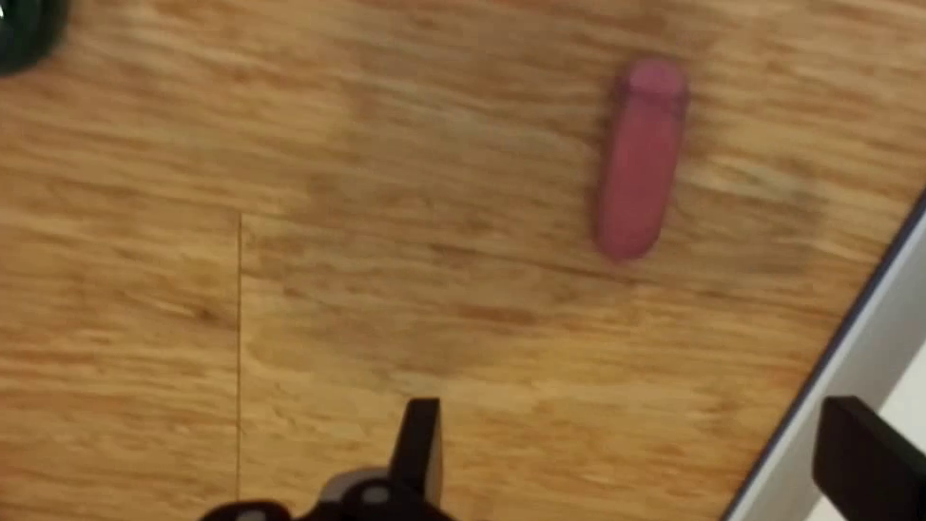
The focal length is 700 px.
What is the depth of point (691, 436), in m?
0.263
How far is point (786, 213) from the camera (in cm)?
22.6
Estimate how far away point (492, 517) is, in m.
0.280
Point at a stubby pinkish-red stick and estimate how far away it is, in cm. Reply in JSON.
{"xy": [647, 131], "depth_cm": 20.2}
